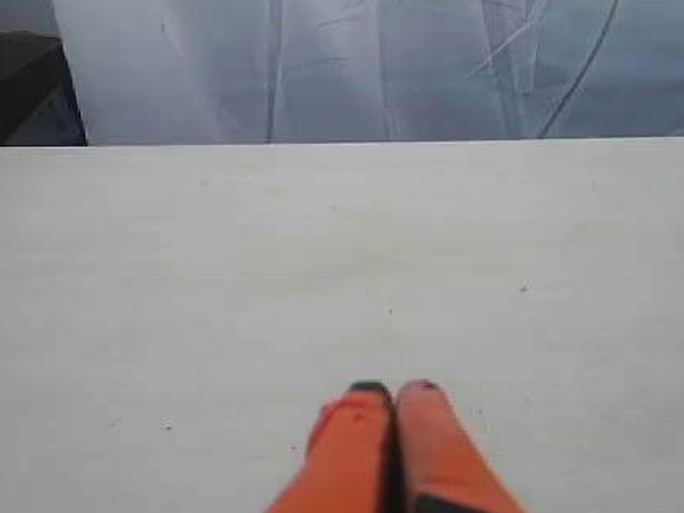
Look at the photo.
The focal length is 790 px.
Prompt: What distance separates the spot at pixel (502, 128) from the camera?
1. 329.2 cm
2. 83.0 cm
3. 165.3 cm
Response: 2

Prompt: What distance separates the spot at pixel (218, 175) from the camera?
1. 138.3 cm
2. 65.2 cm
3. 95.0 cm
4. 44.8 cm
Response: 2

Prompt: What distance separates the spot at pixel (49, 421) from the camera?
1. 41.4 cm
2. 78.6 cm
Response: 1

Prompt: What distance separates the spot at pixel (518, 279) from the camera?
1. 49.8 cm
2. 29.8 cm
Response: 1

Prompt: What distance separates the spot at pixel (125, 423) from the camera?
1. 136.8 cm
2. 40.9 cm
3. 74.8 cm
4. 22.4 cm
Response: 2

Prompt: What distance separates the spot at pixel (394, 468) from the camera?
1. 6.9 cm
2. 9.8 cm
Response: 2

